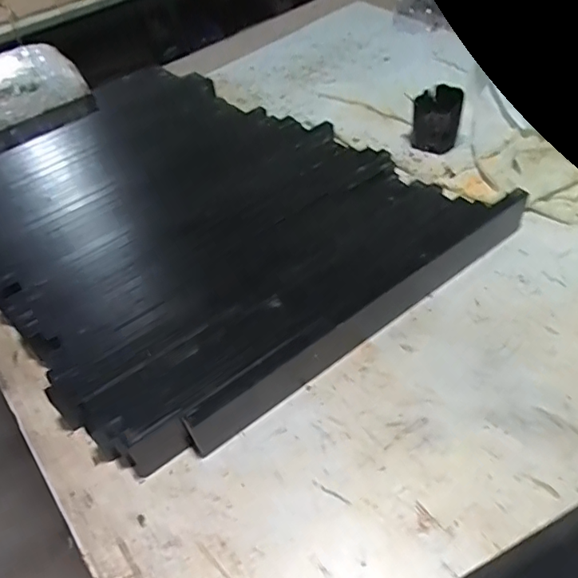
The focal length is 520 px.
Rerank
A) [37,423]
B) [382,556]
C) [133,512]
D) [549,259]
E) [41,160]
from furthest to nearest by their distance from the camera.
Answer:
[41,160] > [549,259] > [37,423] > [133,512] > [382,556]

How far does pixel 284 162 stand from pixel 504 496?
1.289ft

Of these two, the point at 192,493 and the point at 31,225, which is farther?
the point at 31,225

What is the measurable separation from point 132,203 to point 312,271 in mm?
243

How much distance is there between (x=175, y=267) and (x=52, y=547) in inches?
47.36

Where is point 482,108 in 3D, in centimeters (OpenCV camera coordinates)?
(24.4, -22.8, 65.0)

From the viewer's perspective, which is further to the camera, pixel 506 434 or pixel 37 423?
pixel 37 423

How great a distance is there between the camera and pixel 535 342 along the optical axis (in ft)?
1.504

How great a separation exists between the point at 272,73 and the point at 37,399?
0.608 meters

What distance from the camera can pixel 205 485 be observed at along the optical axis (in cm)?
39.9

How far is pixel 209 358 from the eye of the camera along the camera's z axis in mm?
423

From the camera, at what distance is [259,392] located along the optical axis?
408 mm

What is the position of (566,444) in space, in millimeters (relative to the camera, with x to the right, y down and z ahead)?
(212, 119, 394)

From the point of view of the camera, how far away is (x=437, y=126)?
2.032ft

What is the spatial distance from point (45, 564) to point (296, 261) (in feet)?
4.194

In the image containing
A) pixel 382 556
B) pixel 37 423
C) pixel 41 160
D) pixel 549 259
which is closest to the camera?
pixel 382 556

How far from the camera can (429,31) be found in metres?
0.878

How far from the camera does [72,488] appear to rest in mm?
410

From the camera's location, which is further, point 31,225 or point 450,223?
point 31,225

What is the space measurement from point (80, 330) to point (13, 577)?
1.220 metres

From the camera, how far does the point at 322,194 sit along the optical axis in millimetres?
537

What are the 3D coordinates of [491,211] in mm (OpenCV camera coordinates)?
(196, -75, 500)

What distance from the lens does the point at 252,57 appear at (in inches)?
35.07
